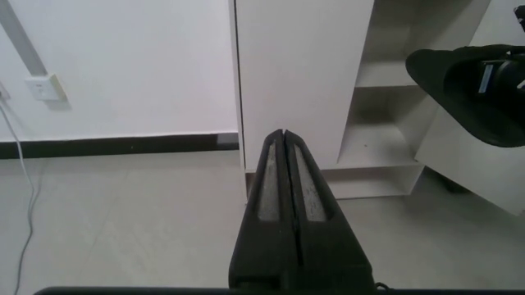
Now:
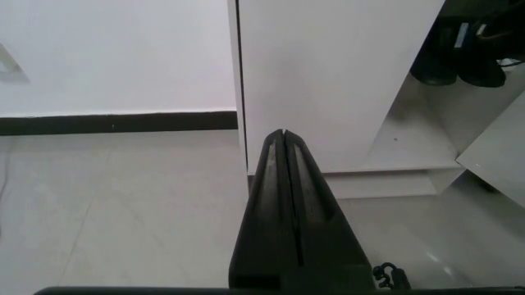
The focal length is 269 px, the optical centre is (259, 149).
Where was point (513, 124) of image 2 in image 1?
[442, 120]
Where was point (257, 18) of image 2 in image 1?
[250, 45]
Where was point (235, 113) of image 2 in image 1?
[234, 134]
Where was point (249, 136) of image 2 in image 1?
[246, 135]
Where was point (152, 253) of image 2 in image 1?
[165, 245]
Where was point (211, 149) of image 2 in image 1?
[214, 164]
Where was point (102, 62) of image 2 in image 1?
[130, 93]
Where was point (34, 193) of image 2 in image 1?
[63, 202]
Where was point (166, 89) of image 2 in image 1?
[178, 114]
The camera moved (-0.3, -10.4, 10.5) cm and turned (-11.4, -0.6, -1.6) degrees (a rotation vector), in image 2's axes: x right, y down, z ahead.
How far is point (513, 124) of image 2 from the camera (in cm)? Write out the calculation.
Same point in image 1: (442, 120)
Lens distortion: too large to triangulate
Estimated depth ≈ 36.2 cm
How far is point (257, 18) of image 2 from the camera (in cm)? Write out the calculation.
Same point in image 1: (250, 45)
Lens distortion: small
Without the rotation = (250, 45) rotated by (11.4, 0.6, 1.6) degrees = (256, -23)
Shift in y = -23 - 18 = -41 px
Pixels from centre = -23 - 149 = -172 px
Depth = (focal length · move down - pixels from centre · move ahead) / shift = (269 · (-10.4) - (-172) · 10.5) / (-41) = (-2797.6 - (-1806)) / (-41) = -991.6 / (-41) = 24.2 cm
